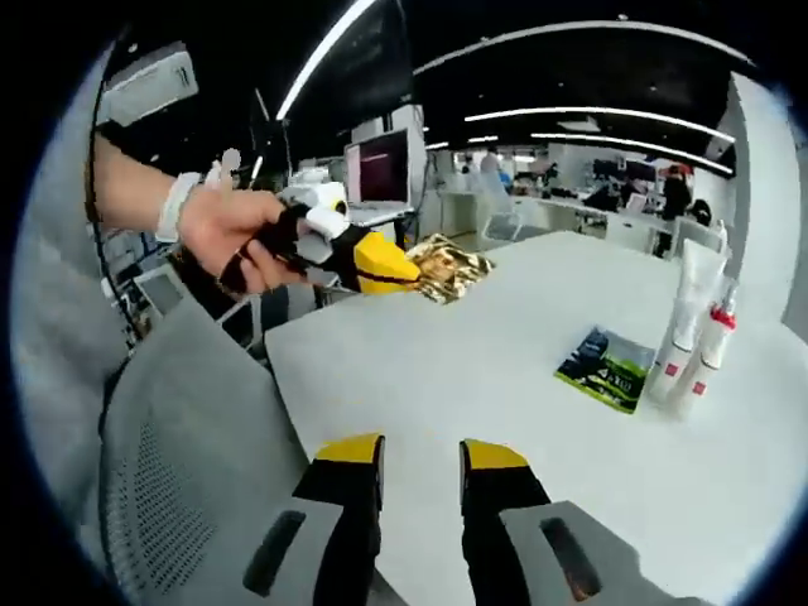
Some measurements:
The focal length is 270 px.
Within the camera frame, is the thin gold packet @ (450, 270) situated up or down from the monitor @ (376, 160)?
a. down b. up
a.
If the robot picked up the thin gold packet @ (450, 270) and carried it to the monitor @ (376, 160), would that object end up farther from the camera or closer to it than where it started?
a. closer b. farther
b.
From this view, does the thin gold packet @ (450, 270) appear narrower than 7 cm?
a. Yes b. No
a.
